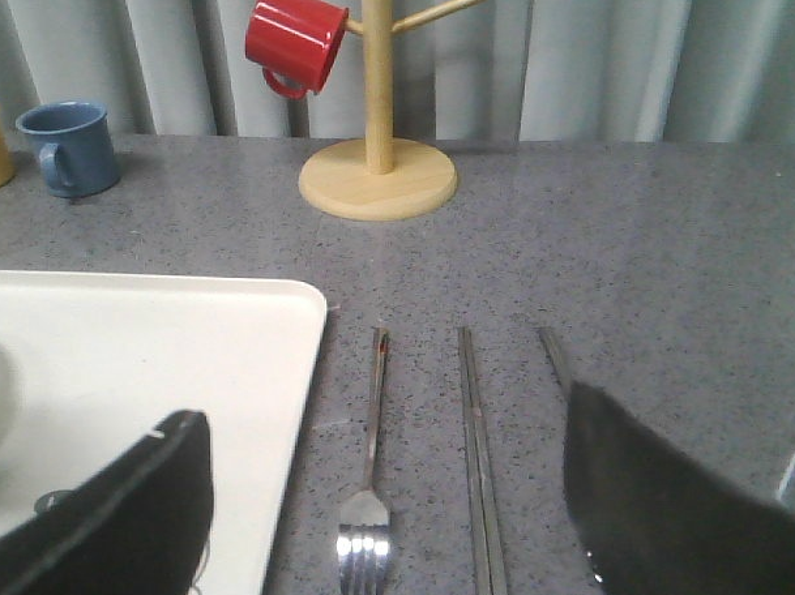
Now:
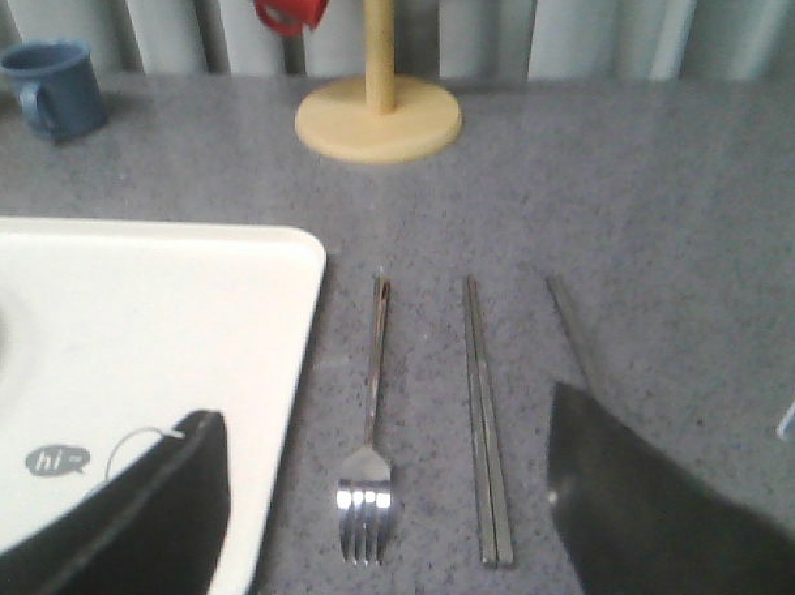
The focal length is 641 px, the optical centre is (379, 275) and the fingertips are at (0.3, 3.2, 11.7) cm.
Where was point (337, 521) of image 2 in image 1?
[337, 564]
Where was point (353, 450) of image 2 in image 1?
[352, 495]
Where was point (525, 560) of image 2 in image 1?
out of view
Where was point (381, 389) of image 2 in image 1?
[380, 436]
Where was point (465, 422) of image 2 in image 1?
[461, 468]
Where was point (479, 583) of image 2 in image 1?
out of view
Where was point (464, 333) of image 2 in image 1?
[459, 381]
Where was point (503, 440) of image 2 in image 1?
[497, 485]
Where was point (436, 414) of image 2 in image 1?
[433, 460]
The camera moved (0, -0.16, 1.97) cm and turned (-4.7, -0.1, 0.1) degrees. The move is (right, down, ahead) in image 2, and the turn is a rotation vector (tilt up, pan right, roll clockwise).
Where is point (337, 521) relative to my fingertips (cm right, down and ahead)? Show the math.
Match in image 1: (337, 564)
Lens distortion: small, but the parallax is too slight for a reliable depth
Depth by eye ≈ 29.5 cm
Right of the camera = (x − centre x) × depth / focal length = (337 − 379) × 29.5 / 641 = -1.9 cm
Down from the camera = (y − centre y) × depth / focal length = (521 − 275) × 29.5 / 641 = 11.3 cm
Offset = (right, down, depth) − fingertips = (-1.9, 11.3, 29.5) − (0.3, 3.2, 11.7) = (-2.2, 8.1, 17.8) cm
Is that point where the fingertips would close? no
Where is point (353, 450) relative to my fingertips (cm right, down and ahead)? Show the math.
Match in image 1: (352, 495)
Lens distortion: small, but the parallax is too slight for a reliable depth
Depth by eye ≈ 32.3 cm
Right of the camera = (x − centre x) × depth / focal length = (353 − 379) × 32.3 / 641 = -1.3 cm
Down from the camera = (y − centre y) × depth / focal length = (450 − 275) × 32.3 / 641 = 8.8 cm
Offset = (right, down, depth) − fingertips = (-1.3, 8.8, 32.3) − (0.3, 3.2, 11.7) = (-1.6, 5.6, 20.6) cm
Is that point where the fingertips would close? no
